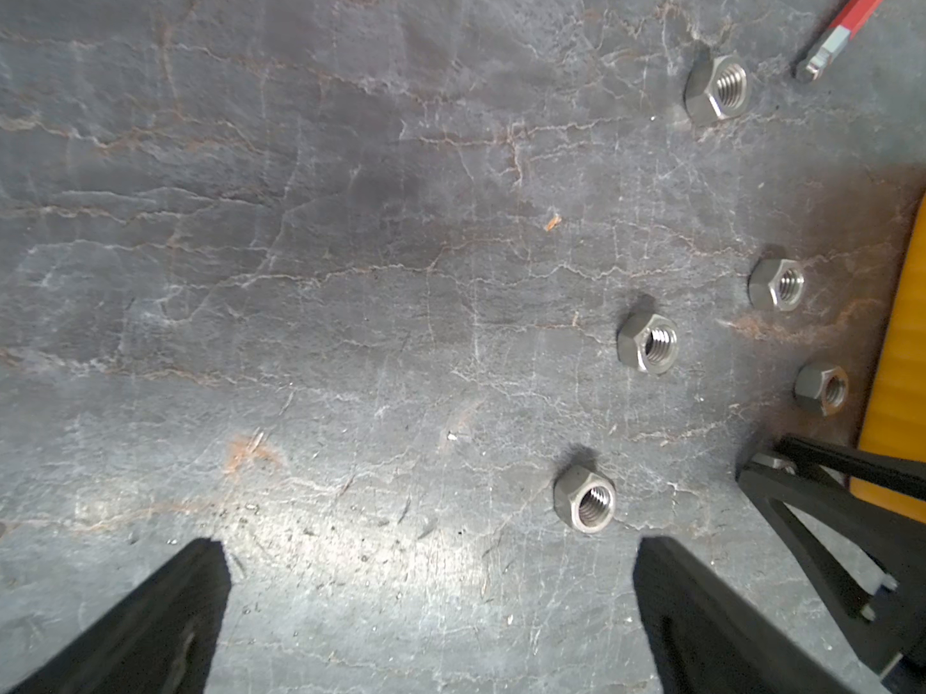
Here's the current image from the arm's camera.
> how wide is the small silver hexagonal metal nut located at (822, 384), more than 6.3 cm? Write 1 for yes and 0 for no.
0
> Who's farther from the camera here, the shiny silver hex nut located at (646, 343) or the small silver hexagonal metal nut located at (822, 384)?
small silver hexagonal metal nut
